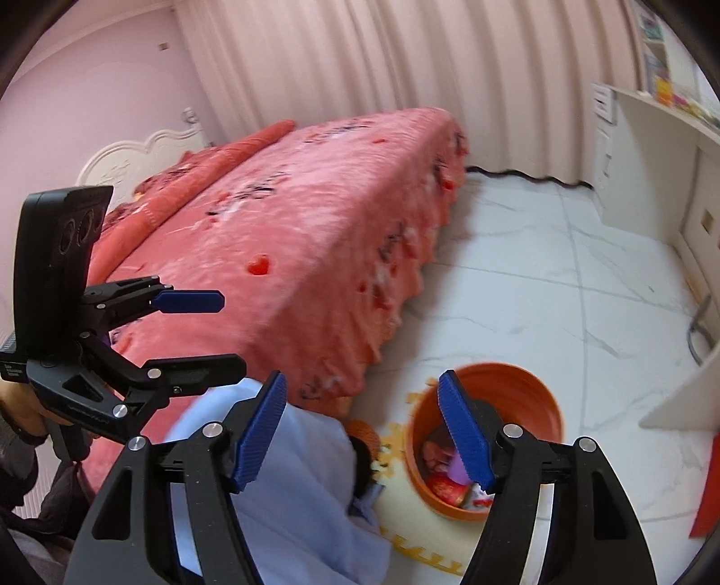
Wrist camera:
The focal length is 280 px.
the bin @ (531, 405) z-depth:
347 mm
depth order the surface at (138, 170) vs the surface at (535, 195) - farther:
the surface at (138, 170)
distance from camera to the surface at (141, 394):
89 mm
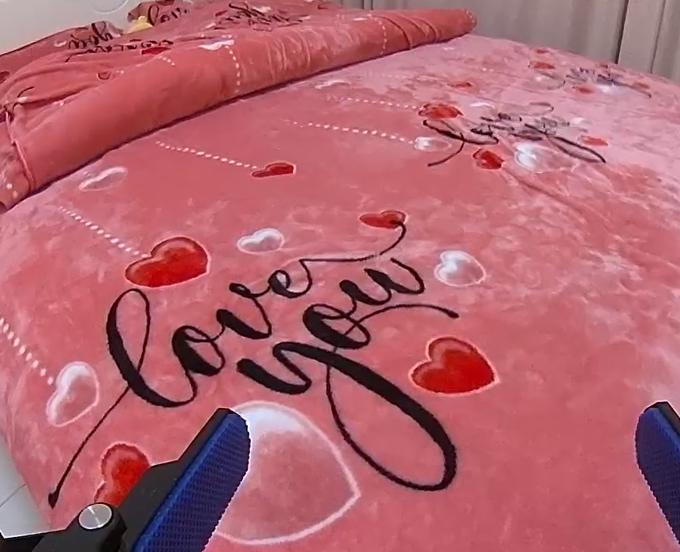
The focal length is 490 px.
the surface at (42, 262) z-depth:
503 mm
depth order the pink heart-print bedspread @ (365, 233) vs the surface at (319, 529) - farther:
the pink heart-print bedspread @ (365, 233)
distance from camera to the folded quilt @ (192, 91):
876 mm
